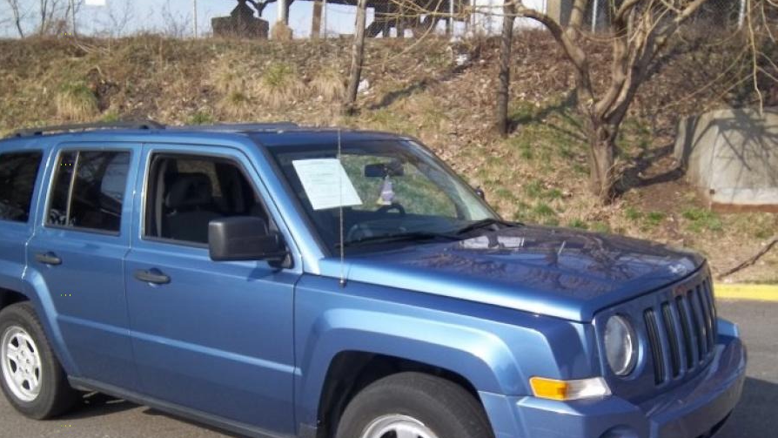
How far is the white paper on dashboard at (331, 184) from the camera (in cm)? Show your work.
Endpoints: (292, 161), (362, 204)
Real size ≈ 40.9 cm
Size in pixels = sqrt((362 - 292)^2 + (204 - 161)^2) = 82 px
Focal length ≈ 940 px
Distance = focal length * real size / size in pixels = 940 * 40.9 / 82 = 468.9 cm
